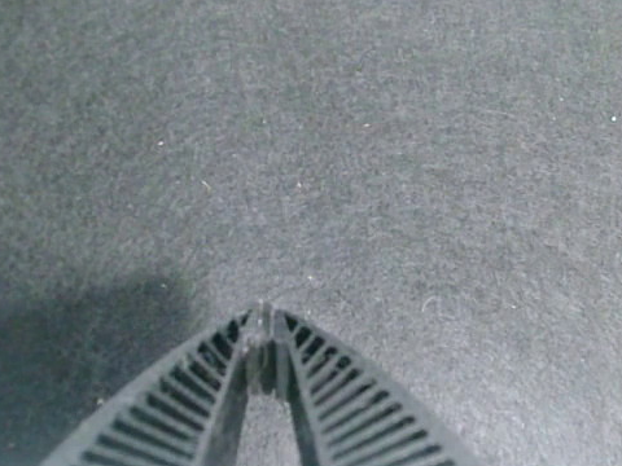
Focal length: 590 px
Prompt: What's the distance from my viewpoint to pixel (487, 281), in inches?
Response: 6.9 in.

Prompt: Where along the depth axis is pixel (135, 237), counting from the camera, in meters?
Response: 0.150 m.

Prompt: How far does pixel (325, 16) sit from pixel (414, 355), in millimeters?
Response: 102 mm.

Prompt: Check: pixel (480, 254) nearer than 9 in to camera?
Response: Yes.

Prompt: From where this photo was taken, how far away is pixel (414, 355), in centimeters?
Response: 16.4 cm.

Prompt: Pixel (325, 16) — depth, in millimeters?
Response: 176 mm.

